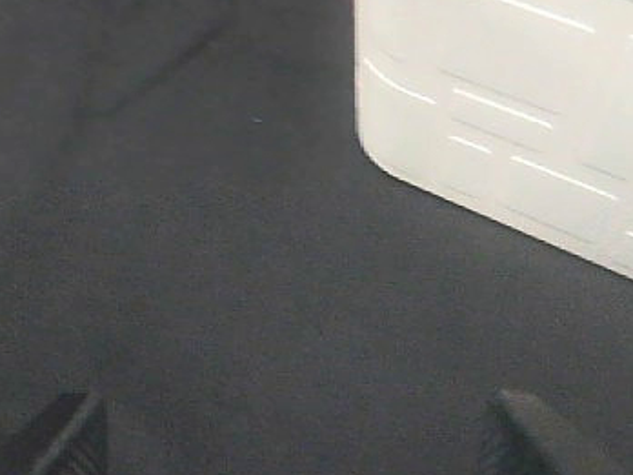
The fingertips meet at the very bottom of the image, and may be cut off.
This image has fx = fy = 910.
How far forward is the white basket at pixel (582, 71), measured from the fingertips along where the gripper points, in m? ~0.178 m
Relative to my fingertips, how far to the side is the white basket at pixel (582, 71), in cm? right by 9.4 cm
